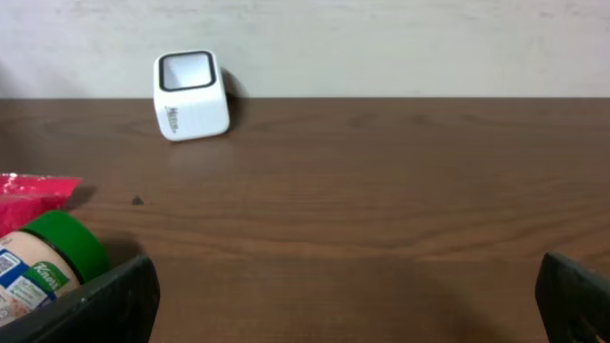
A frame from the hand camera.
Q1. distance camera the red bag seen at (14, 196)
I need it in mm. Roughly is fine. Return JSON.
A1. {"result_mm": 341}

Q2. Which way must you shift to be aligned with the red bag: left or right? Return JSON.
A2. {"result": "left"}

